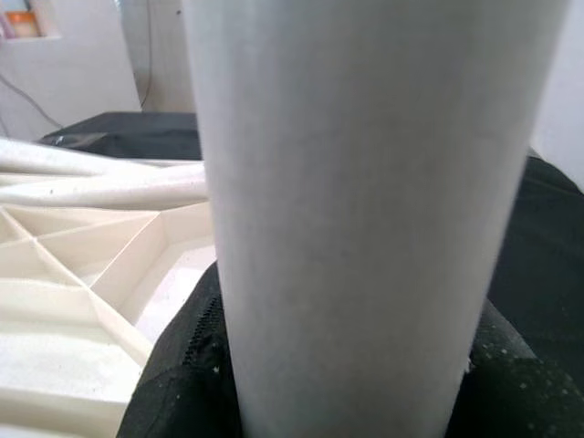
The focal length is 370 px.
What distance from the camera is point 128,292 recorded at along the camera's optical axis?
0.268 m

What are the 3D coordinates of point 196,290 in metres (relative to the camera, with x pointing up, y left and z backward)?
(-0.016, 0.019, -0.076)

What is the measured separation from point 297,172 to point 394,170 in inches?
0.45

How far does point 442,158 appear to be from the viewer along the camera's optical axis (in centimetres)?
4.3

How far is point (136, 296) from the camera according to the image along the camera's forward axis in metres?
0.268

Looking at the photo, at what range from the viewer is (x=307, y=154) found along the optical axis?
44 millimetres

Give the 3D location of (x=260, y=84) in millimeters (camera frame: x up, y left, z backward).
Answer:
(15, 3, -42)

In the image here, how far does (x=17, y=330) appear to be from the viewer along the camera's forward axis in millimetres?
230

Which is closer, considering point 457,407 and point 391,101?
point 391,101

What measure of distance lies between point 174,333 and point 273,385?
0.021 m

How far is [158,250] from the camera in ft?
0.992

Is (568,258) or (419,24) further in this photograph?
(568,258)

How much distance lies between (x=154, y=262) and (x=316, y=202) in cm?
27.7

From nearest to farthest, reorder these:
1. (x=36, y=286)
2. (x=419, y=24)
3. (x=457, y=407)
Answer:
1. (x=419, y=24)
2. (x=457, y=407)
3. (x=36, y=286)

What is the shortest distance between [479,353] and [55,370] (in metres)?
0.227

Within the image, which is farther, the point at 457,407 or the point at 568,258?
the point at 568,258

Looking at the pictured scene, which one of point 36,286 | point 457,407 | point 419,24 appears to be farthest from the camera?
point 36,286

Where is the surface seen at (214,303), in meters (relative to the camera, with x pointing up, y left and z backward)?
(-0.017, 0.014, -0.069)

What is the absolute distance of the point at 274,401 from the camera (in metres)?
0.056

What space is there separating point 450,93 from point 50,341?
0.857 ft

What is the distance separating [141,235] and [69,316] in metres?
0.075

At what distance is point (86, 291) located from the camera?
0.236 meters

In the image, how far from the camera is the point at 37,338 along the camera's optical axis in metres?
0.226
